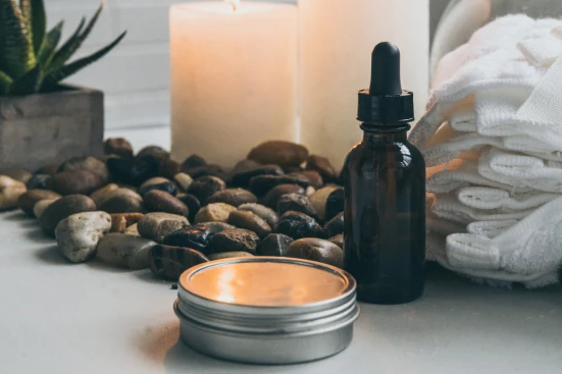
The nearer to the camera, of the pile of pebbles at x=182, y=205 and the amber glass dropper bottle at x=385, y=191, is the amber glass dropper bottle.
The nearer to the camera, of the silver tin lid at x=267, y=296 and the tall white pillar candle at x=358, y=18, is the silver tin lid.
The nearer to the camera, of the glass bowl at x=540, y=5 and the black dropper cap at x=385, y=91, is the black dropper cap.
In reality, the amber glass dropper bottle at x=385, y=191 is 1.2 inches wide.
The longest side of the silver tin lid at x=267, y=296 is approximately 2.7 inches.
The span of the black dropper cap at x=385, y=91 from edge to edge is 0.9 inches.
